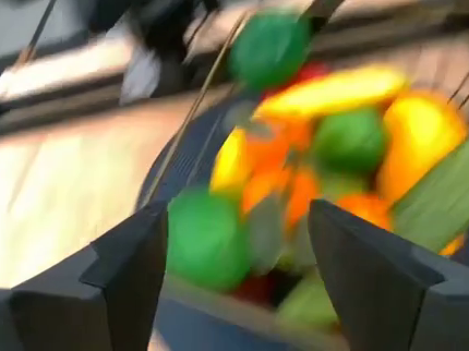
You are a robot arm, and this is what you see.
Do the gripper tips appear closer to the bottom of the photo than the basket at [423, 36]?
Yes.
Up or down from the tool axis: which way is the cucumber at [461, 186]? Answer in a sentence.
You'd move down.
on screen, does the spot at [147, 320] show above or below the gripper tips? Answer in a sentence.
The spot at [147, 320] appears below the gripper tips in the shot.
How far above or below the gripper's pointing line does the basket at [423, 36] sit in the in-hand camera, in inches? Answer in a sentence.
Go 2.0 inches up.
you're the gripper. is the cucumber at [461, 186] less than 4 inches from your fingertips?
no
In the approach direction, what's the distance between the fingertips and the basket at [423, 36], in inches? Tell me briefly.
About 13.4 inches along the axis.
